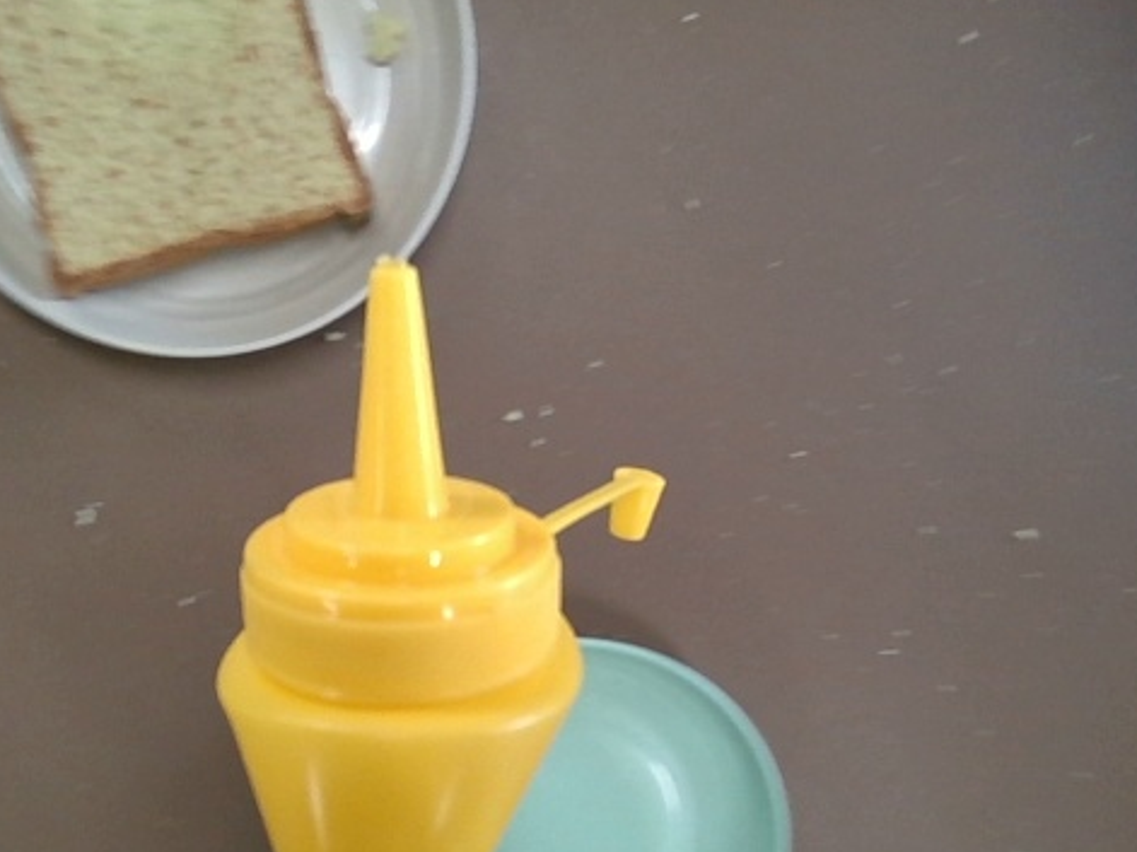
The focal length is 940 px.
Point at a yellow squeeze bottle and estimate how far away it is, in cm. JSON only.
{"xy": [399, 672], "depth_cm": 9.3}
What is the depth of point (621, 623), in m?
0.39
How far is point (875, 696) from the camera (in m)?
0.41
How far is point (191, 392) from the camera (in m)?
0.36
